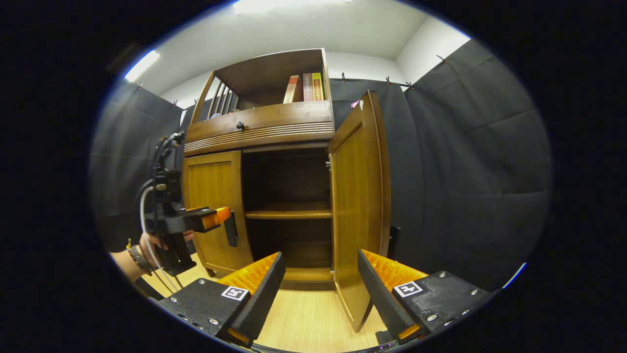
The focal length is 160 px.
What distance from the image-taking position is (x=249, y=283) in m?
0.084

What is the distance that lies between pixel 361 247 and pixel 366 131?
18.8 centimetres

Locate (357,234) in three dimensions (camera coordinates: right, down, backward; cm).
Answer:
(7.0, 10.0, -23.8)

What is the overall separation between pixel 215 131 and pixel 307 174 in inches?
21.96

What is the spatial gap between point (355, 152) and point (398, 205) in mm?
975

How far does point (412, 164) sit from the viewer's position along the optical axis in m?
1.014

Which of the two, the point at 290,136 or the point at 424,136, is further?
the point at 424,136

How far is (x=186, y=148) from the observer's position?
18.66 inches

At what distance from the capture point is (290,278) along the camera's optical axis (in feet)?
1.757

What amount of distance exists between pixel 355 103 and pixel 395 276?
1.203 meters

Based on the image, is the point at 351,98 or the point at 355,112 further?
the point at 351,98

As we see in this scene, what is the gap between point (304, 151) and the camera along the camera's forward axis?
580 mm

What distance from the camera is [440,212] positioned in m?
0.869

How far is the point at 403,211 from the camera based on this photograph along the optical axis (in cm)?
100.3

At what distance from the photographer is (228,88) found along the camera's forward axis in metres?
0.768

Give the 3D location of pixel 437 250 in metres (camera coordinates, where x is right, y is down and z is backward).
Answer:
(0.944, 0.613, -0.808)

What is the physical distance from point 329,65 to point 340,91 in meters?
0.444

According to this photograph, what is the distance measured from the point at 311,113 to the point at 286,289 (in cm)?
79.8

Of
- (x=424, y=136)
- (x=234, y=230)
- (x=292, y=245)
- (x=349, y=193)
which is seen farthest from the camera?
(x=424, y=136)

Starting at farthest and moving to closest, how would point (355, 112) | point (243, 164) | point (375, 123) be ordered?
point (243, 164) > point (355, 112) > point (375, 123)

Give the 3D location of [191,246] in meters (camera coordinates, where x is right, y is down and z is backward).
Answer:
(-1.063, 0.650, -0.919)

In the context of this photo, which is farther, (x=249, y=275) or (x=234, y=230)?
(x=234, y=230)

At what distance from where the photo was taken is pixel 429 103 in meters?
0.897
